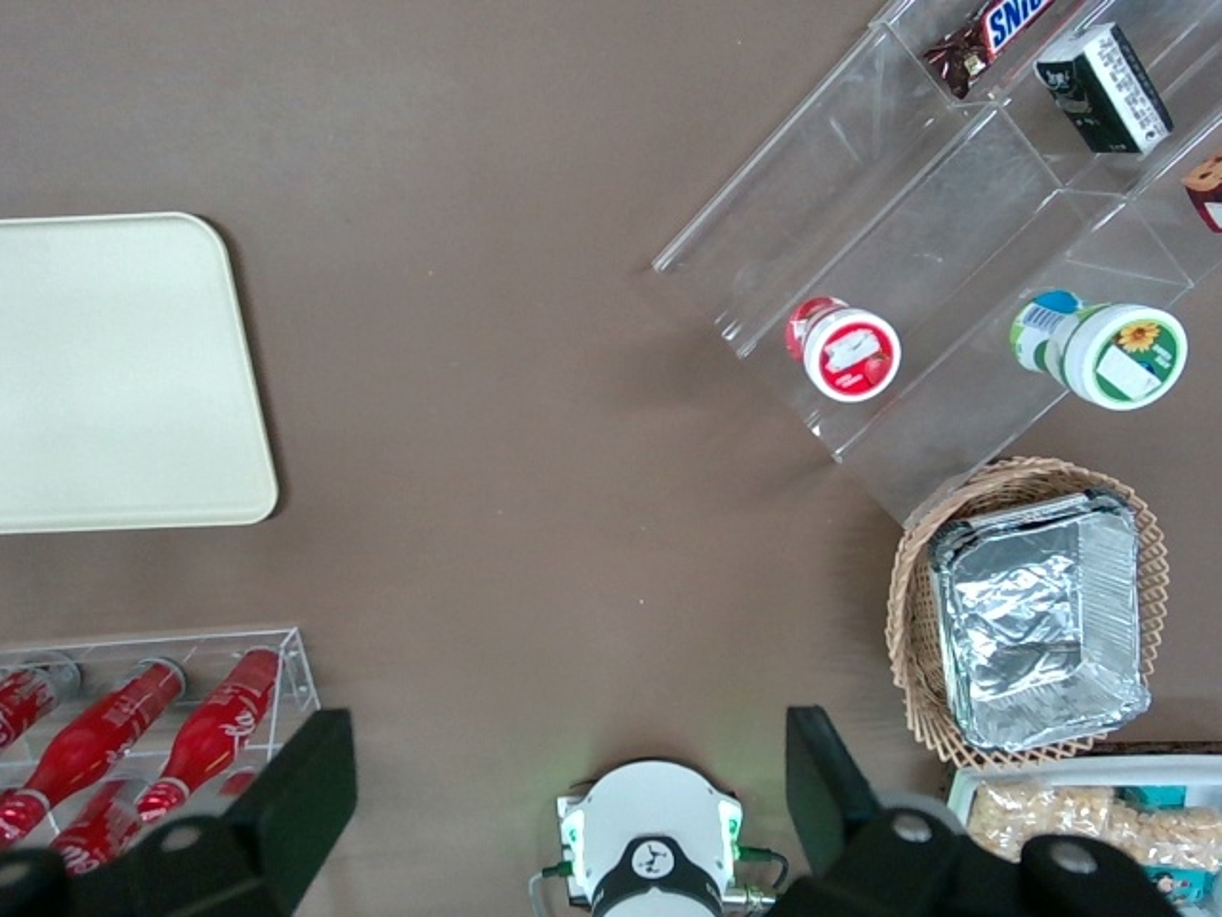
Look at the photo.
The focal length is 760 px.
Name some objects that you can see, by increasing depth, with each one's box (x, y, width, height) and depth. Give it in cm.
1. red white round container: [787, 296, 114, 107], 42.9 cm
2. clear plastic bin: [653, 31, 317, 324], 55.6 cm
3. clear plastic organizer: [651, 0, 571, 523], 57.2 cm
4. silver foil package: [930, 489, 219, 262], 60.7 cm
5. wicker basket: [886, 458, 283, 310], 65.8 cm

